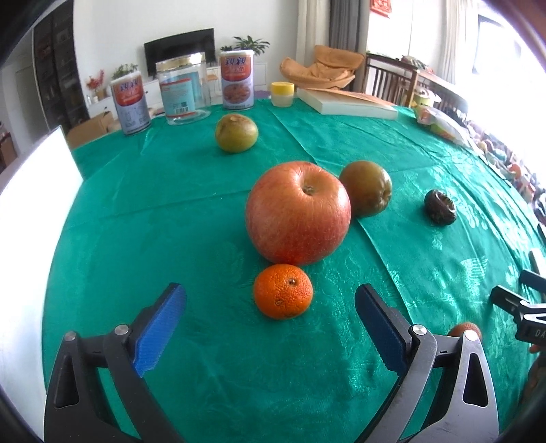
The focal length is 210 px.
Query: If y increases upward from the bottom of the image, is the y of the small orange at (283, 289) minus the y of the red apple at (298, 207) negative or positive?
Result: negative
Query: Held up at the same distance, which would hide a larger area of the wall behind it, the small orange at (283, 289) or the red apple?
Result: the red apple
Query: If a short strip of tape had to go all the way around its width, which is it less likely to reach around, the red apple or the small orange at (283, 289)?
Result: the red apple
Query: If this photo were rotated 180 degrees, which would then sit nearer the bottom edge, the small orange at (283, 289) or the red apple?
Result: the red apple
